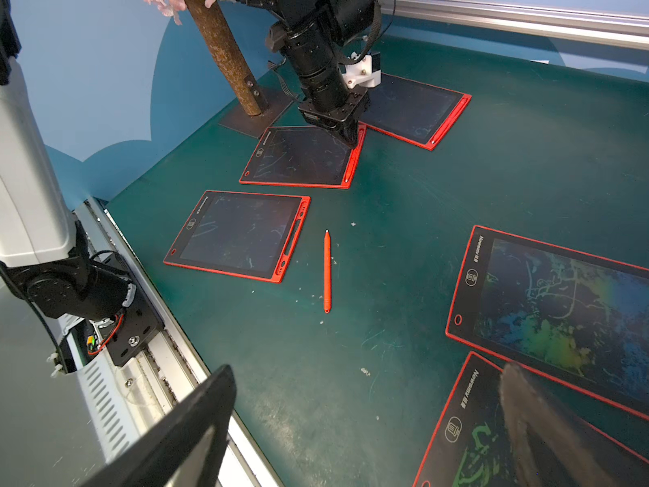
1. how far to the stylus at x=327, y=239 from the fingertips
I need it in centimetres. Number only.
32.4
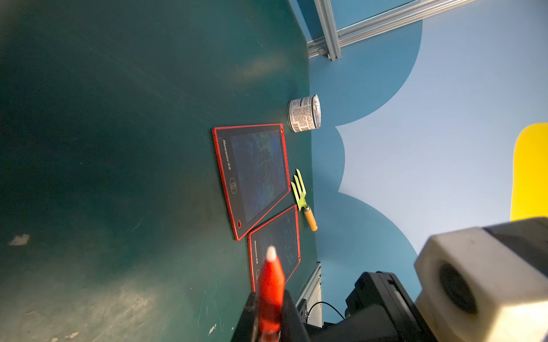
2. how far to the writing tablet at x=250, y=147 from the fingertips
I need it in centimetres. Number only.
22.6
